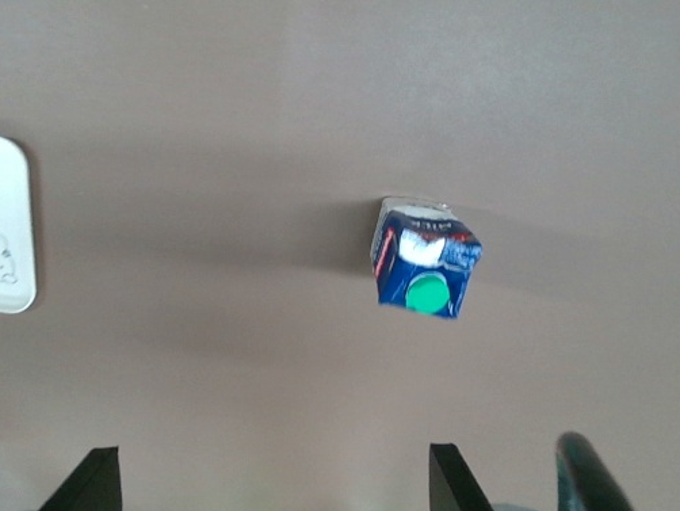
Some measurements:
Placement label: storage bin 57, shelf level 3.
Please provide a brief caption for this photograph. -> Small blue carton on a plain surface
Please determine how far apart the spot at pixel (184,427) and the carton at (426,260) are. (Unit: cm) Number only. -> 46
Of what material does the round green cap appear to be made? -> The round green cap appears to be made of plastic.
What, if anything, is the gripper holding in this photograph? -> Nothing
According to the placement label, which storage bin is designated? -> The label designates storage bin 57.
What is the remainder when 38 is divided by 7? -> Three
